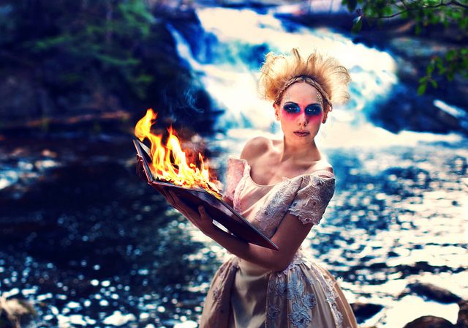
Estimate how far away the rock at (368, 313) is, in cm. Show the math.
Opposite edges: (351, 306), (384, 306)
Physical size ~ 32.3 cm
Size in pixels = 384 - 351 = 33 px
Focal length ~ 490 px
Depth = focal length * physical size / size in pixels = 490 * 32.3 / 33 = 479.6 cm
